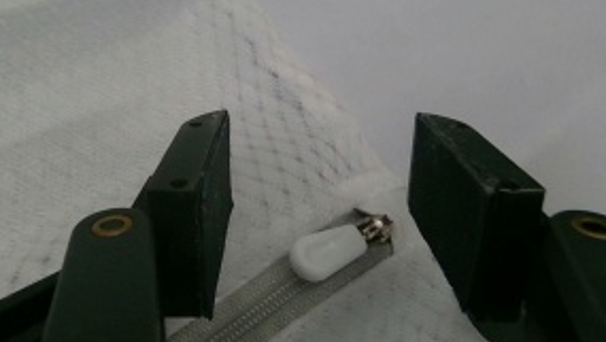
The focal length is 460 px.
(1) Estimate depth: the grey zipper tape at x=273, y=313. In m, please.
Solution: 0.113 metres.
(2) quick check: point x=347, y=336 or point x=598, y=162 closer to cam?
Solution: Point x=347, y=336 is closest.
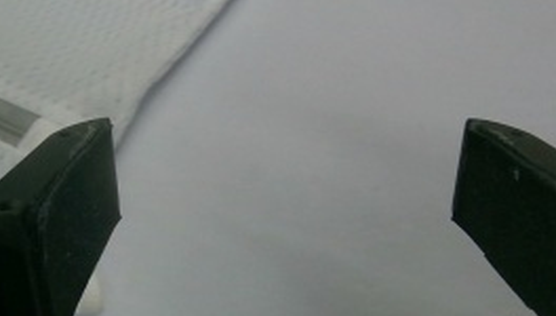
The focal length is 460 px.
(3) Estimate depth: point x=384, y=106. In m, please.
Solution: 0.187 metres.
(4) quick check: point x=384, y=285 or point x=437, y=121 closer to cam?
Solution: Point x=384, y=285 is closest.
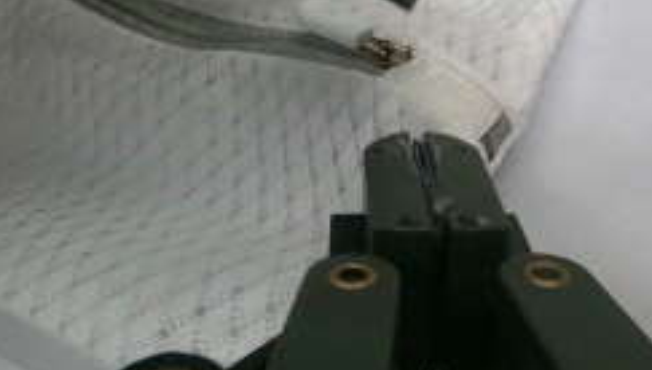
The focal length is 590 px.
(5) Estimate depth: point x=194, y=41. In m, please.
Solution: 0.165 metres.
(6) quick check: point x=621, y=159 or point x=49, y=49 closer to cam?
Solution: Point x=621, y=159 is closest.
